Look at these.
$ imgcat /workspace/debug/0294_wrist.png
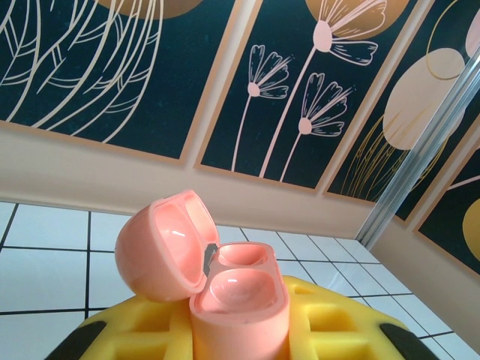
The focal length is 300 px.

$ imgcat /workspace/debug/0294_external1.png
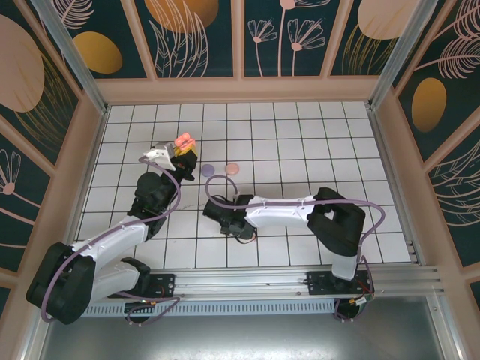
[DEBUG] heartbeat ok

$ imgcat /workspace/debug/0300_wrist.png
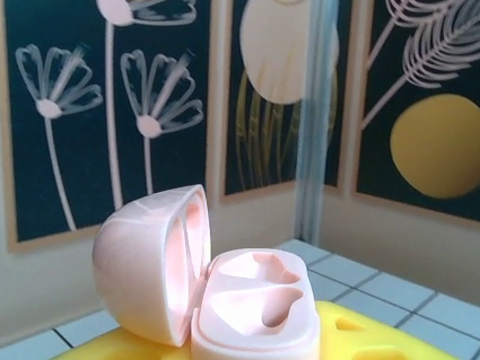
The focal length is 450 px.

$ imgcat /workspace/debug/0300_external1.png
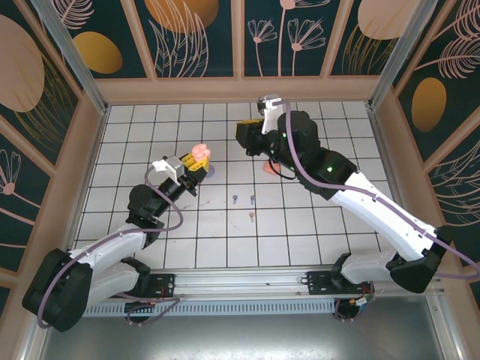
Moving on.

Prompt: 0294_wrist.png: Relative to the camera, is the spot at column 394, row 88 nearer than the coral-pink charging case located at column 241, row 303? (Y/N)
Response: N

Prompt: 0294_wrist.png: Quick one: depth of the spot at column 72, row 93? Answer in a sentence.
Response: The distance from the camera to the spot at column 72, row 93 is 0.435m.

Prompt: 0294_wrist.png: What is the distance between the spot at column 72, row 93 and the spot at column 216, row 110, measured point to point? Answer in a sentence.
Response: The Euclidean distance from the spot at column 72, row 93 to the spot at column 216, row 110 measures 0.228m.

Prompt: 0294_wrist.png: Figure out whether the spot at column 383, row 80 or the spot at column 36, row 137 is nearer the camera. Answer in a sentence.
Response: Of the spot at column 383, row 80 and the spot at column 36, row 137, the one nearer the lens is the spot at column 36, row 137.

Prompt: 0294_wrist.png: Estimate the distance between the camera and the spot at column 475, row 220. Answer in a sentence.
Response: Judging by eye, the spot at column 475, row 220 is 0.678m from the camera.

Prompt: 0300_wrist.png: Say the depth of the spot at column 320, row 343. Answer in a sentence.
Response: The spot at column 320, row 343 is at a depth of 0.073m.

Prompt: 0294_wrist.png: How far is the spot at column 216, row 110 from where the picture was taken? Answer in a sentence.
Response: Along the camera's viewing axis, the spot at column 216, row 110 is 0.533m out.

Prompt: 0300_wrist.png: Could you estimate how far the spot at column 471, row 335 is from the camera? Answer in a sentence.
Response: The distance from the camera to the spot at column 471, row 335 comes out to 0.601m.

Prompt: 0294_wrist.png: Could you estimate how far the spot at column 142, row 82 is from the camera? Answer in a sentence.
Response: Looking through the camera, the spot at column 142, row 82 is about 0.464m away.

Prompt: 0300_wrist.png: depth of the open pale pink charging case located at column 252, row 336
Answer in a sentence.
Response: Measured from the camera, the open pale pink charging case located at column 252, row 336 is 0.066m away.

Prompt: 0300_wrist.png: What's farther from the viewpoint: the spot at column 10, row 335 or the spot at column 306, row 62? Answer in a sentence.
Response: Seen from the camera, of the spot at column 10, row 335 and the spot at column 306, row 62 the further one is the spot at column 306, row 62.

